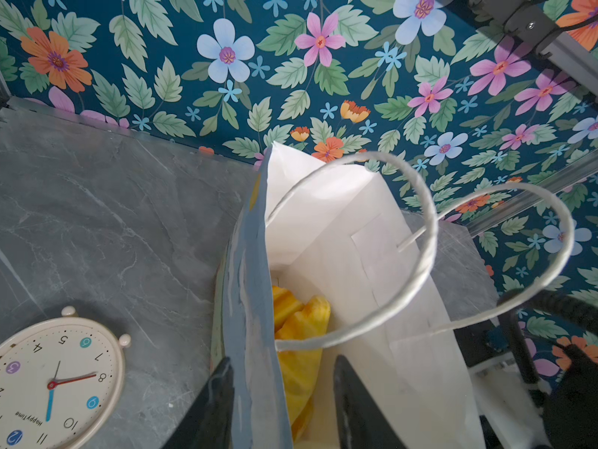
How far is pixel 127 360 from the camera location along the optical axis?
0.296 m

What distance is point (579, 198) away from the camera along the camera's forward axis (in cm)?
66.6

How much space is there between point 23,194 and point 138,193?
0.141 meters

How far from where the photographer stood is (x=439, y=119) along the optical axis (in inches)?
20.95

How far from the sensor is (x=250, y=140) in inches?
20.70

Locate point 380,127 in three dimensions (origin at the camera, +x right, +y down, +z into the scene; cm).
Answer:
(16.7, -18.8, 53.4)

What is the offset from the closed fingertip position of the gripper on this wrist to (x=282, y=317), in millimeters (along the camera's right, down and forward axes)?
(-14, 47, 191)

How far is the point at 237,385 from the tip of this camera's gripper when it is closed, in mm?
77

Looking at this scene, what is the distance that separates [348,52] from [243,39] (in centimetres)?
17.0

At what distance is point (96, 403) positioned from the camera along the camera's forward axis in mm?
246

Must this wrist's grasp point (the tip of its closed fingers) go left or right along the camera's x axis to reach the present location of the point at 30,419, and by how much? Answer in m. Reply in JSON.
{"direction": "left", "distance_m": 0.250}

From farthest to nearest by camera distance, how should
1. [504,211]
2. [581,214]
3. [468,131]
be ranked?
[504,211]
[581,214]
[468,131]

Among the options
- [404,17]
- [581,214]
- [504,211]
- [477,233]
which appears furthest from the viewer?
[477,233]

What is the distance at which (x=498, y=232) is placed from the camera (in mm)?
807

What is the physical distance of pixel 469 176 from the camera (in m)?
0.676

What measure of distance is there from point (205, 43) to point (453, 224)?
79.5 cm

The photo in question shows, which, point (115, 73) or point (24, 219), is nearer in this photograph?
point (24, 219)

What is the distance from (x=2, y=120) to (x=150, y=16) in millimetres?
286

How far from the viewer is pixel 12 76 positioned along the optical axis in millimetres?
387

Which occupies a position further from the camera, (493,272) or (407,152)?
(493,272)

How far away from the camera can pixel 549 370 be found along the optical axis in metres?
0.655

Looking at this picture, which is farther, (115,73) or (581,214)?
(581,214)

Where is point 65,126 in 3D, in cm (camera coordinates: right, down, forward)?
(-39.9, -15.7, 40.6)

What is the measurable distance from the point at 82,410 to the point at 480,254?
3.310 feet

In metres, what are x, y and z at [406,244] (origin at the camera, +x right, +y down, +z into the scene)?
(0.086, 0.016, 0.208)

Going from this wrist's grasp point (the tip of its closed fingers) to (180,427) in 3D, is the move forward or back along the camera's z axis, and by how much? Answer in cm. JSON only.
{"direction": "back", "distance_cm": 3.2}

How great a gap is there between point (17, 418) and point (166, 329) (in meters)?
0.145
